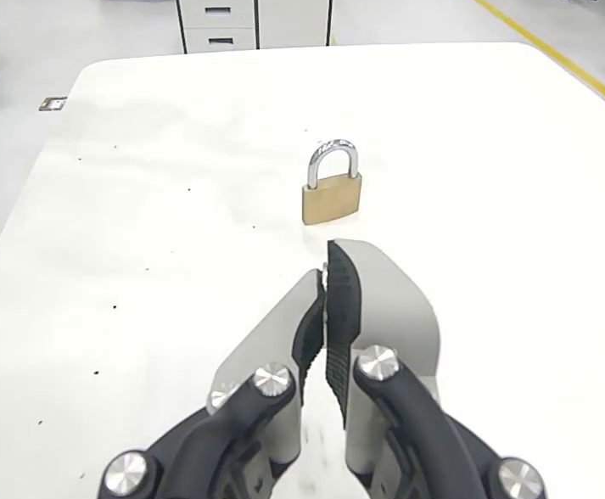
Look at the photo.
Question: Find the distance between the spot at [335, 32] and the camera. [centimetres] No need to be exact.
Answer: 277 cm

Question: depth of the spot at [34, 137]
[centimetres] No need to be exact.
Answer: 167 cm

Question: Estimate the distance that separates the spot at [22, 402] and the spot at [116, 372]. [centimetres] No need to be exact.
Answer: 5 cm

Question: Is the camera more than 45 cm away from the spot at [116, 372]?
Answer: no

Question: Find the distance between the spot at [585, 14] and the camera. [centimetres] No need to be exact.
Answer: 337 cm

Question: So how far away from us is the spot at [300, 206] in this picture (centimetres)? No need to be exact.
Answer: 32 cm

